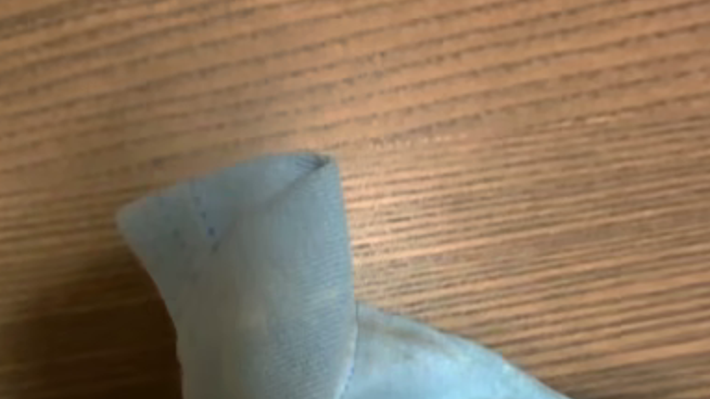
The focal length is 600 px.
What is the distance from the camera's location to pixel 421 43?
0.203 m

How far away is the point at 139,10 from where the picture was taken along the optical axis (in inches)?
7.31

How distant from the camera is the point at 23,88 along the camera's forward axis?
17.5 cm

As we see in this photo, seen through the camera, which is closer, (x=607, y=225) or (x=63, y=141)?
(x=63, y=141)

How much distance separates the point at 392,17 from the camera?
0.203 m

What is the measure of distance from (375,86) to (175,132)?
0.065m

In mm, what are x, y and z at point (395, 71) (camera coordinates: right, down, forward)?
(12, -41, 200)

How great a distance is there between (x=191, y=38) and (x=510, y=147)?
0.108 m

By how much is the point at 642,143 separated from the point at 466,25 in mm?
70

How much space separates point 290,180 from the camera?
13.7 cm

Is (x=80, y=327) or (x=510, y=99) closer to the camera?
(x=80, y=327)

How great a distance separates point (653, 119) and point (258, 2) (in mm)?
136

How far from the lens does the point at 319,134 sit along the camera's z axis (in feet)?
0.630

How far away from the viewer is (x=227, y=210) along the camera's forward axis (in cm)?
13.3

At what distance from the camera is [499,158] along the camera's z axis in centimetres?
20.4

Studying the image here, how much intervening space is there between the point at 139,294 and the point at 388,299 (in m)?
0.076

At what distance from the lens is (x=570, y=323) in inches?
7.89

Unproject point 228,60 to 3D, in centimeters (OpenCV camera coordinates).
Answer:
(-4.0, -4.4, 18.9)

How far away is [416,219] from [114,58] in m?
0.107

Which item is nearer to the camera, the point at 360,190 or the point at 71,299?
the point at 71,299

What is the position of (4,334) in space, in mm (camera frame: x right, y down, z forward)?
(-103, 40, 163)
